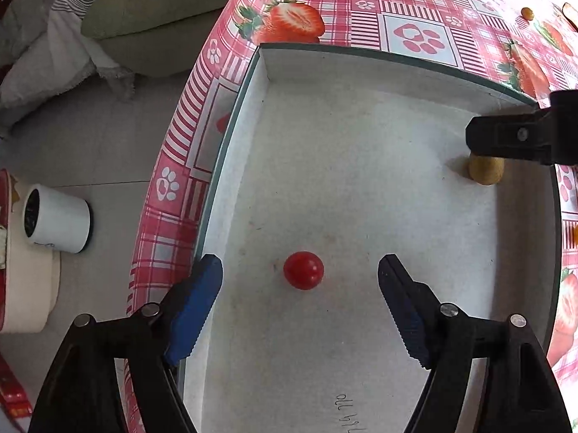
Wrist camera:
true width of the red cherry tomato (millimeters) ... 20
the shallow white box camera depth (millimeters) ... 157
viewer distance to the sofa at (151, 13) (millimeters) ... 533
